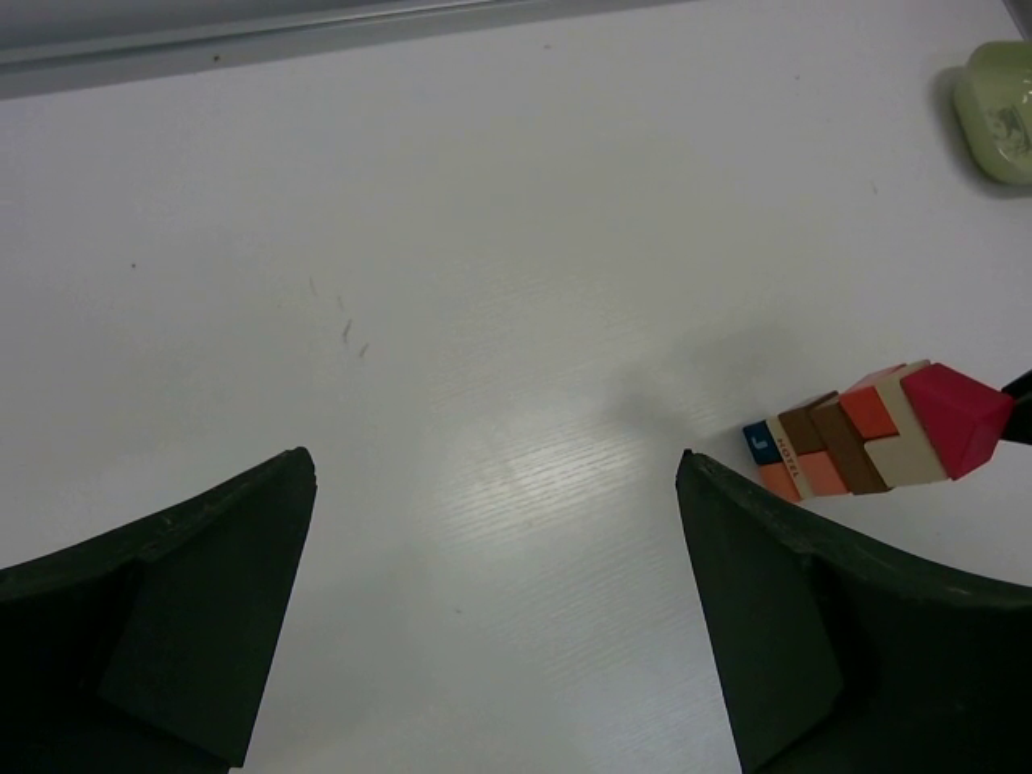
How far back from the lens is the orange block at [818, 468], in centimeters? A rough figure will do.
41 centimeters.

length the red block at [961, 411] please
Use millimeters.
51 millimeters.

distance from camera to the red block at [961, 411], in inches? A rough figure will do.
12 inches.

